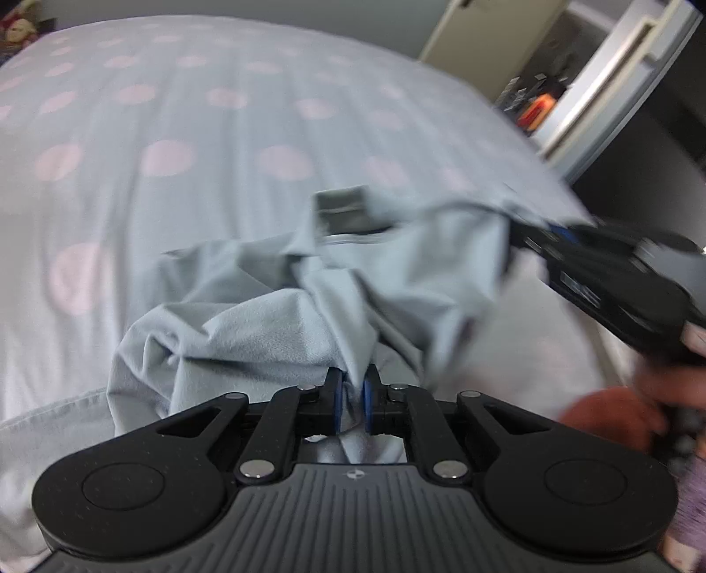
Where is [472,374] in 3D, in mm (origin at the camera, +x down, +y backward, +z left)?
(82, -301, -113)

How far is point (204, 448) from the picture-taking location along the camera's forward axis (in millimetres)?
62

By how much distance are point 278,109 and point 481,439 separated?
49.6cm

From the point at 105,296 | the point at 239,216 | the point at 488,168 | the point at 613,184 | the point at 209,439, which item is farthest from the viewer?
the point at 613,184

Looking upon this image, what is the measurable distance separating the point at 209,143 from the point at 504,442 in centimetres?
40.4

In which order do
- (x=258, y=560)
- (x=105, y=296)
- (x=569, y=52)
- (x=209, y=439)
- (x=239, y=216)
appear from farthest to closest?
(x=569, y=52) > (x=239, y=216) > (x=105, y=296) > (x=209, y=439) > (x=258, y=560)

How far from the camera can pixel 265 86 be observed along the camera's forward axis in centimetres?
46.9

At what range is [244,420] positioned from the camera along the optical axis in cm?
8.5

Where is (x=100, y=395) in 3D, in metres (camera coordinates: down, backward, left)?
(0.072, -0.169, 0.175)

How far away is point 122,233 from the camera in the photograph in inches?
9.37

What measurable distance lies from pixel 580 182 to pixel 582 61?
2.40 m

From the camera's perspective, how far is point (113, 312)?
0.661 ft

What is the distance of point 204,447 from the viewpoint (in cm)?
6.2

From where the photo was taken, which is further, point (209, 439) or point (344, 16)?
point (344, 16)

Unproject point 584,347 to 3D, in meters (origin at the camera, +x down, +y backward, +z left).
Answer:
(0.086, -0.406, -0.342)

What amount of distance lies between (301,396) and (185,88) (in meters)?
0.52

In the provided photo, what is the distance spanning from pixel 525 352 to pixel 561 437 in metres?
0.33

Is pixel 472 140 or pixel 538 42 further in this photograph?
pixel 538 42

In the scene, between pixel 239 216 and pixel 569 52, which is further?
pixel 569 52

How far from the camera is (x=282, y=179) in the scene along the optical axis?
348 millimetres

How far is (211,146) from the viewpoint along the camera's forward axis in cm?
33.7

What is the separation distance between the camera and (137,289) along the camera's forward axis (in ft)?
0.71

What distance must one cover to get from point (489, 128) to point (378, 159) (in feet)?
1.81
